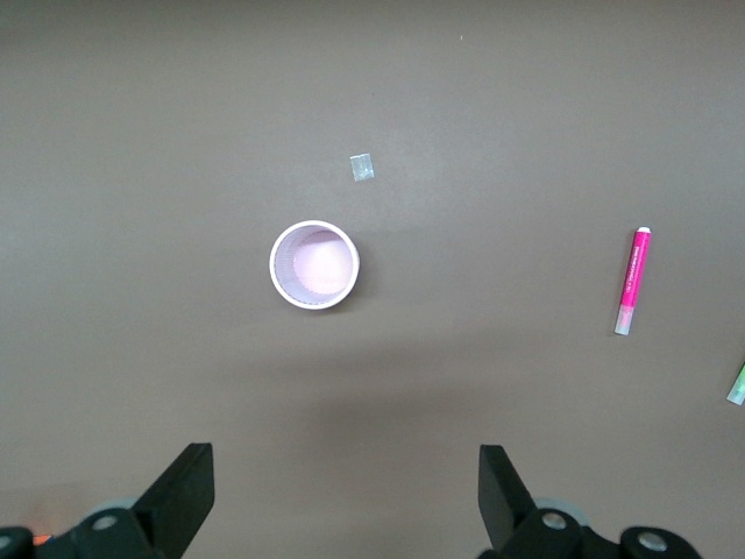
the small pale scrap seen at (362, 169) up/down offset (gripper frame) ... Up 164 mm.
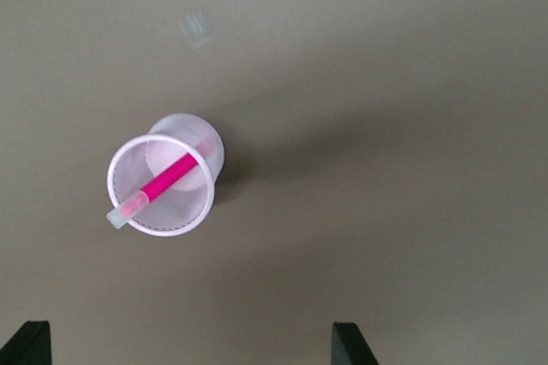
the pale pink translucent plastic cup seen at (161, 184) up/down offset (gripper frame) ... Up 14 mm.
